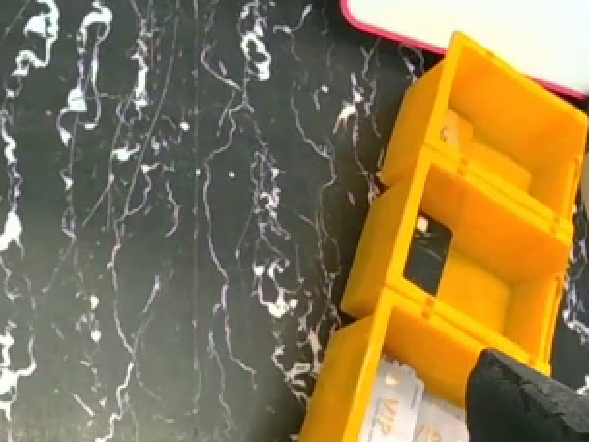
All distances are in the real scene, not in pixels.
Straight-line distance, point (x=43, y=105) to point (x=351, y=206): 9.6 inches.
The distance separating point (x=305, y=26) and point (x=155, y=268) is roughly 10.3 inches.
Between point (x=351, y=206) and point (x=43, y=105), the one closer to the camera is point (x=43, y=105).
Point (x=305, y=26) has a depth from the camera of 27.7 inches.
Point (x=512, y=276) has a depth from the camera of 27.2 inches.
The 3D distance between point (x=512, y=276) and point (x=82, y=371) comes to 14.2 inches.
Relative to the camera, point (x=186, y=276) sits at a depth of 22.2 inches.
